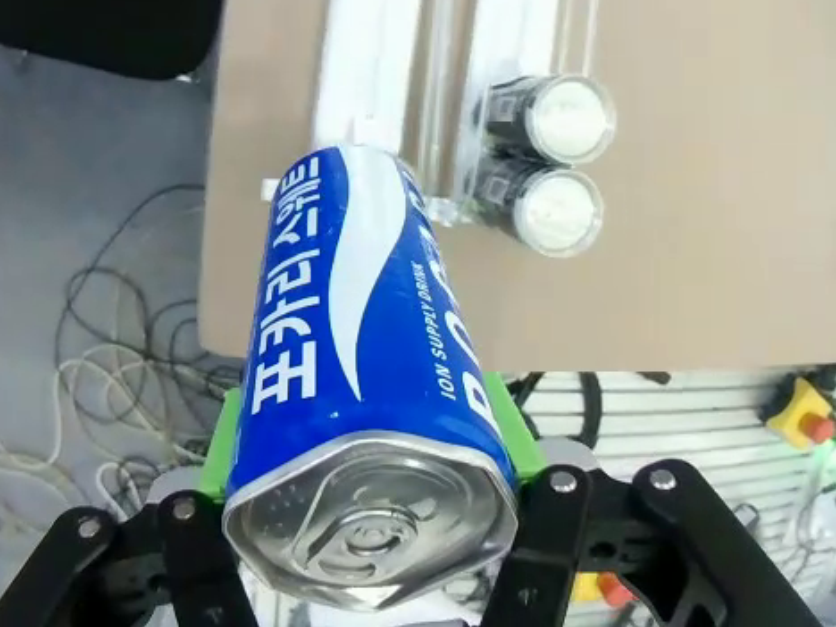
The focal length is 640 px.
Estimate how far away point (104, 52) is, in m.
0.954
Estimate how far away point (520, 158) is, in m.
0.440
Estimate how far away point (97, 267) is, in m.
1.406
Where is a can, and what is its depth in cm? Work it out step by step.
Location: (560, 118)
Edge pixels: (550, 77), (550, 159)
Size in pixels = 159 − 77 = 82 px
True size ≈ 4.9 cm
Distance from the camera = focal length × true size / size in pixels = 640 × 4.9 / 82 = 38.2 cm
